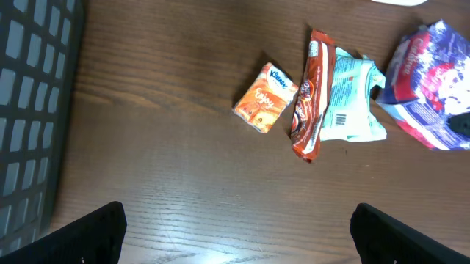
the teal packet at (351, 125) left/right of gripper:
Right.
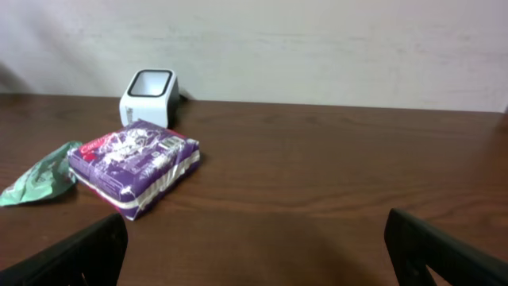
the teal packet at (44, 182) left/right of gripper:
Left.
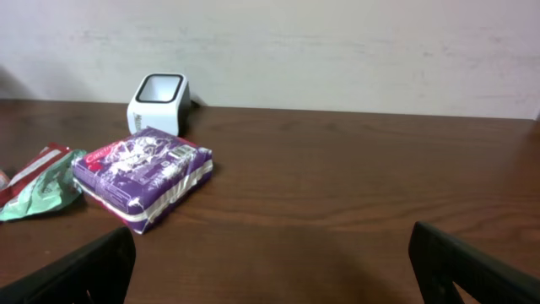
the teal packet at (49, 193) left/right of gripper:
Left.
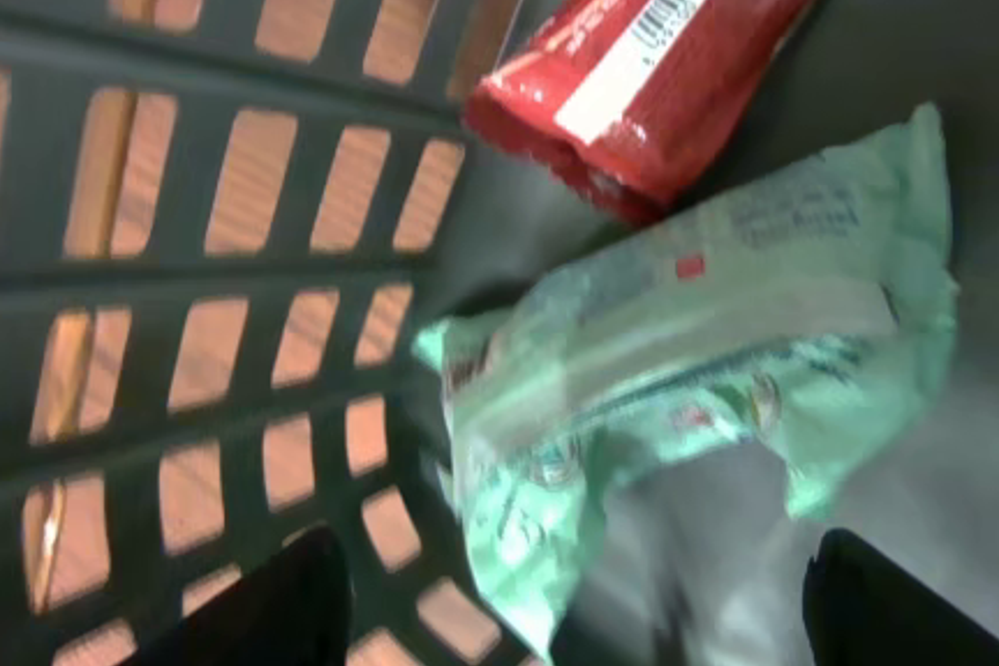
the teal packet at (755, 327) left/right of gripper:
Right.
